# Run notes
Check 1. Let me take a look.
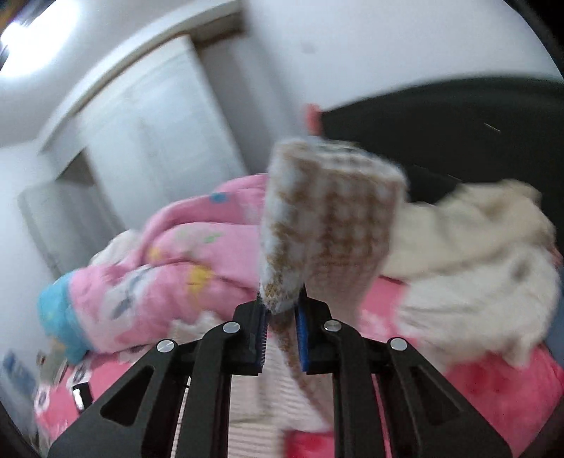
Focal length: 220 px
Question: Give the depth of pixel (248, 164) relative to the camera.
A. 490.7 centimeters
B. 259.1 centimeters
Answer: B. 259.1 centimeters

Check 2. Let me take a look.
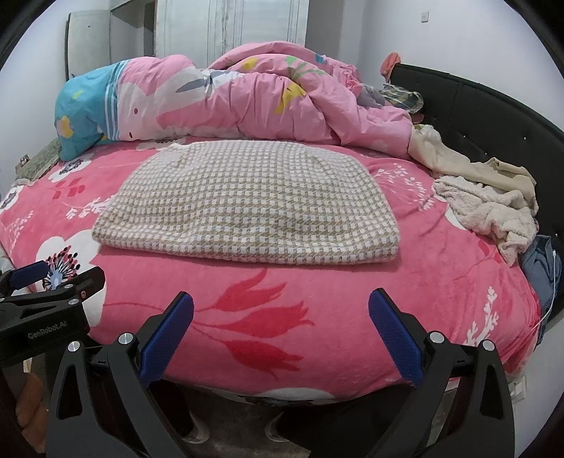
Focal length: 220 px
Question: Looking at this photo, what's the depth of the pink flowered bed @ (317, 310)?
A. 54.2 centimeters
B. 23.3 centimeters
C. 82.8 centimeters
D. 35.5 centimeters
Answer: B. 23.3 centimeters

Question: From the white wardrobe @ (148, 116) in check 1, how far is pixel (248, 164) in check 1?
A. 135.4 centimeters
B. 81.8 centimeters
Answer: A. 135.4 centimeters

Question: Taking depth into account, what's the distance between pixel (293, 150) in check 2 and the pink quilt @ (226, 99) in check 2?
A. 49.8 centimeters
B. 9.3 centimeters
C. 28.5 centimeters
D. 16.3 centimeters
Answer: C. 28.5 centimeters

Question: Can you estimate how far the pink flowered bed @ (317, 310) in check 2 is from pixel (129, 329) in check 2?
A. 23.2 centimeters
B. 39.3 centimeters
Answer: A. 23.2 centimeters

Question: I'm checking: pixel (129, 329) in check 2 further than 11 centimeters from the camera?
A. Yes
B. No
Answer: A. Yes

